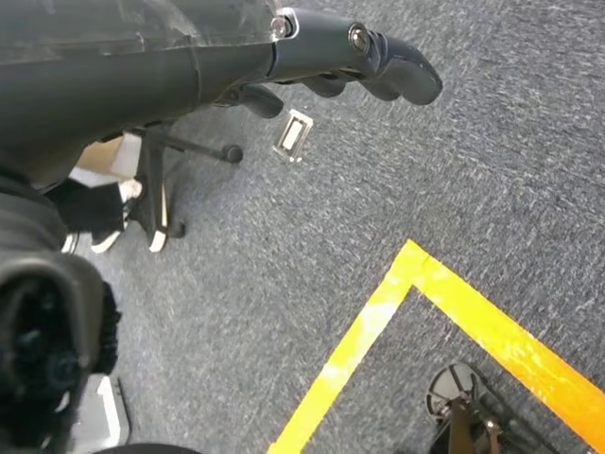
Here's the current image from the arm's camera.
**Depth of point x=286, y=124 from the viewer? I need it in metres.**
It's roughly 1.217 m from the lens.

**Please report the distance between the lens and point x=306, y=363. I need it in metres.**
That's 0.943 m.

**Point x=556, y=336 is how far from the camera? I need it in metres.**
Point x=556, y=336 sits about 0.549 m away.

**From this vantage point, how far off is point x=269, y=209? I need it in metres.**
Estimated at 1.194 m.

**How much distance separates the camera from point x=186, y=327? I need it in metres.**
Depth: 1.425 m.

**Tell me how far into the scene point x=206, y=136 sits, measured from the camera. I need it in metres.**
The depth is 1.600 m.

